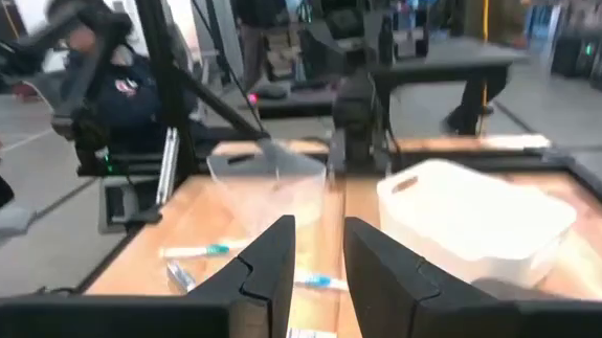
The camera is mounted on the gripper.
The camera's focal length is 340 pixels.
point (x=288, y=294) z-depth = 3.4 in
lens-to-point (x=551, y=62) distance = 173.5 in
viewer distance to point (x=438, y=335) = 2.0 in
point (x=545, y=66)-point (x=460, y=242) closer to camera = Point (x=460, y=242)
